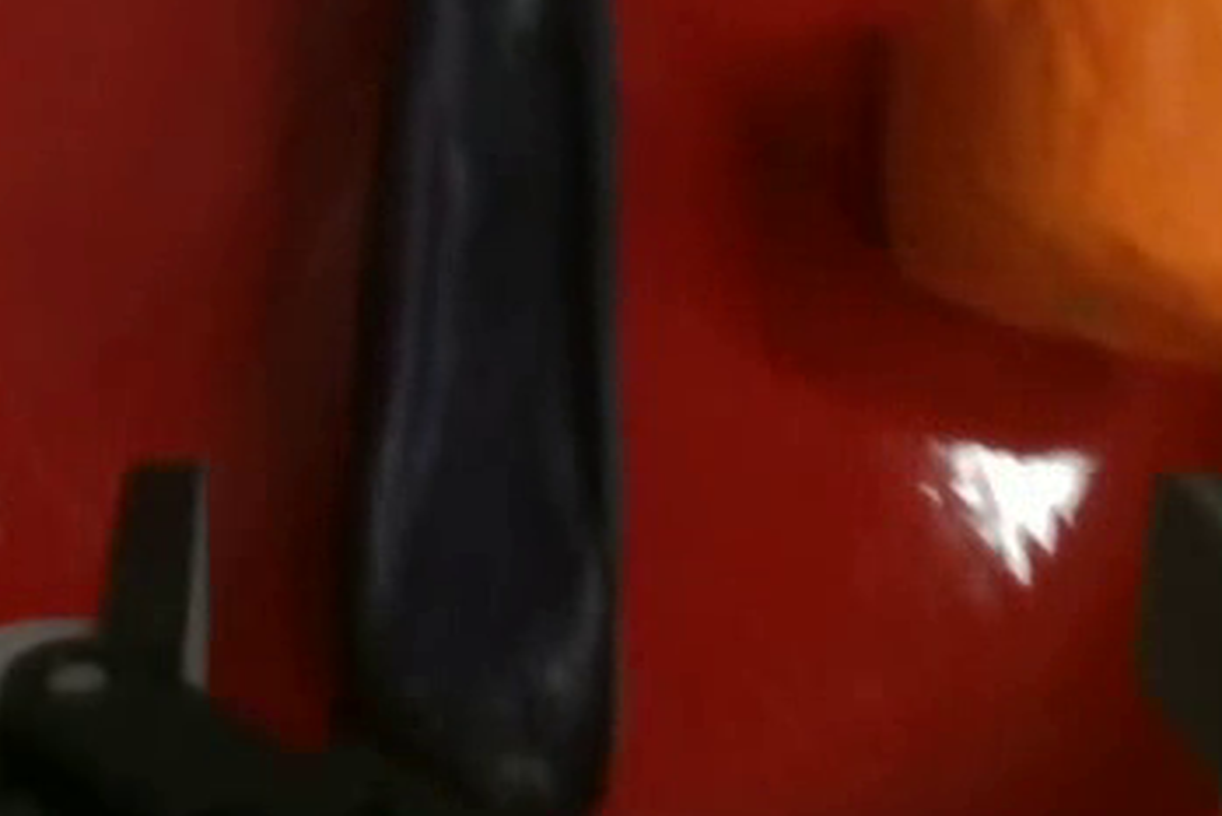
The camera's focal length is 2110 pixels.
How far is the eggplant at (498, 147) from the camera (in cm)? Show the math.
True size ≈ 2.9 cm
Edge pixels: (386, 147), (611, 147)
Size in pixels = 611 - 386 = 225 px
Depth = focal length · true size / size in pixels = 2110 · 2.9 / 225 = 27.2 cm
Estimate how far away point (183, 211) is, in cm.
30.7
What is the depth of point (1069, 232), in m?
0.26
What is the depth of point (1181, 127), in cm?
26.0
